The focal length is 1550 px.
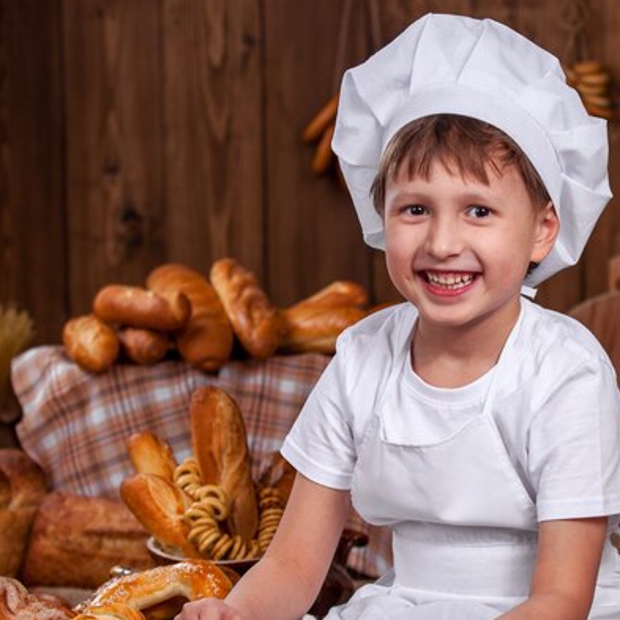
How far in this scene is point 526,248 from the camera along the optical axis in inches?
65.4

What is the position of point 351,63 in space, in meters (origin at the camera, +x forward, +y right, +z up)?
(3.65, 0.10, 0.58)

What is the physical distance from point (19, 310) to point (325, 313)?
112 centimetres

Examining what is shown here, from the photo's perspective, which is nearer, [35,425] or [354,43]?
[35,425]

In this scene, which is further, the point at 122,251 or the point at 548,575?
the point at 122,251

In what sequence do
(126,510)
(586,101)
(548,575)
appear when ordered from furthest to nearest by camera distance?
(586,101) → (126,510) → (548,575)

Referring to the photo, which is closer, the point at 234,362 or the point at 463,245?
the point at 463,245

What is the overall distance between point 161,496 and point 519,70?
993 mm

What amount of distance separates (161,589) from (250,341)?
3.31ft

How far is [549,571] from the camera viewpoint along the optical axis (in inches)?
63.2

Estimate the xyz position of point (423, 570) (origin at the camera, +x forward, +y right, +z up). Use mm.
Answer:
(1751, 129, -295)

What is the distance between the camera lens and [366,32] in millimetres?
3653

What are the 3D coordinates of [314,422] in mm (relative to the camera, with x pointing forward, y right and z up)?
(1825, 6, -132)

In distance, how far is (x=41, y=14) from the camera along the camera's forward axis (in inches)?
150

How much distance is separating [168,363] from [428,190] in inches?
56.0

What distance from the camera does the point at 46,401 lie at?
296 centimetres

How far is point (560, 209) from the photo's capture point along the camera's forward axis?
1.71m

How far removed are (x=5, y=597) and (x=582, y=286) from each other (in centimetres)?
198

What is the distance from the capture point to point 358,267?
370cm

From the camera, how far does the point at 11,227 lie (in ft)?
12.6

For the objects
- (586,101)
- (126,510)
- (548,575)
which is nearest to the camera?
(548,575)

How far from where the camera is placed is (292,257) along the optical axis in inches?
146

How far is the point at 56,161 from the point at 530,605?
97.5 inches
